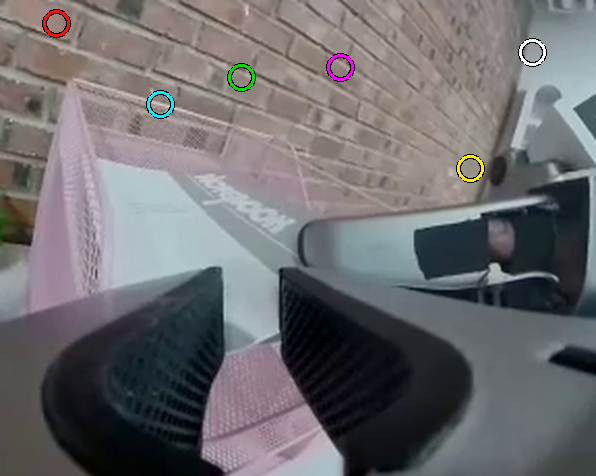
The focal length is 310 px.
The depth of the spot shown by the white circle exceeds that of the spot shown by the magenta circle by 124.2 centimeters.
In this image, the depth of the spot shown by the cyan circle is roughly 41.4 centimeters.
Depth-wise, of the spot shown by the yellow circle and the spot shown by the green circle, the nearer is the spot shown by the green circle.
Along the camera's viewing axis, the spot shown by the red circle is 25.5 centimeters out.
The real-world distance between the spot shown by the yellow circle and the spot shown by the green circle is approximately 169.9 centimeters.
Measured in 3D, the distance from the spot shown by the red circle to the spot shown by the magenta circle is 57.3 centimeters.
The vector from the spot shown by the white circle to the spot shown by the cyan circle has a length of 274.8 centimeters.
